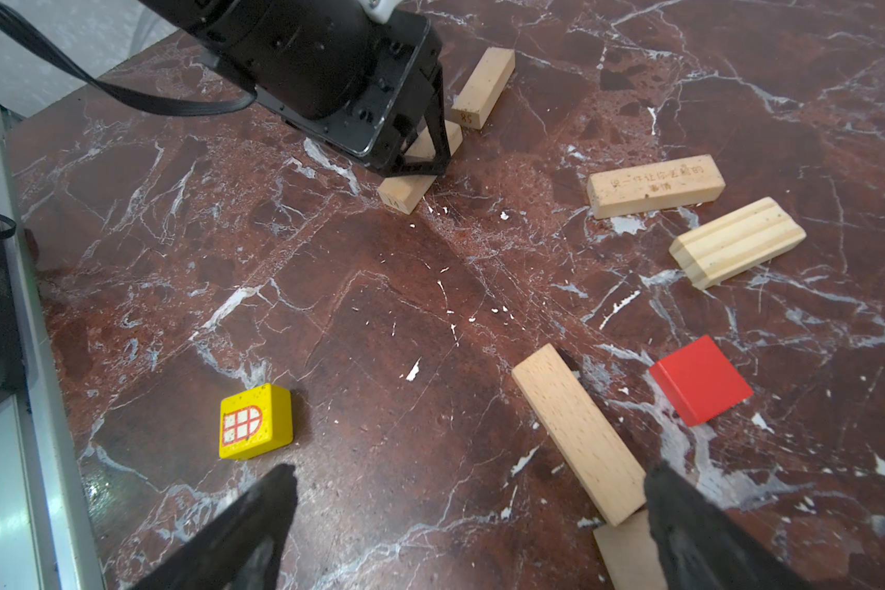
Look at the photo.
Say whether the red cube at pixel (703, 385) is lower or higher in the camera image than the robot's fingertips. higher
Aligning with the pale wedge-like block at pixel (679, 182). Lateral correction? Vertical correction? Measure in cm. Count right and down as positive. 13.4, -4.1
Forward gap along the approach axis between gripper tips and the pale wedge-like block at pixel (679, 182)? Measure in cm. 15.7
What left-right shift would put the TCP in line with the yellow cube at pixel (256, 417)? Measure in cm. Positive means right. -10.9
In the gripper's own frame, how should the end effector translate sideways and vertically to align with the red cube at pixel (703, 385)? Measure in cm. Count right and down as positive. 11.4, 2.9
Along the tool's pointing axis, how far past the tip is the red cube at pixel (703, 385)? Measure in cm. 6.5
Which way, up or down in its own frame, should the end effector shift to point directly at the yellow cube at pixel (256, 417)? down
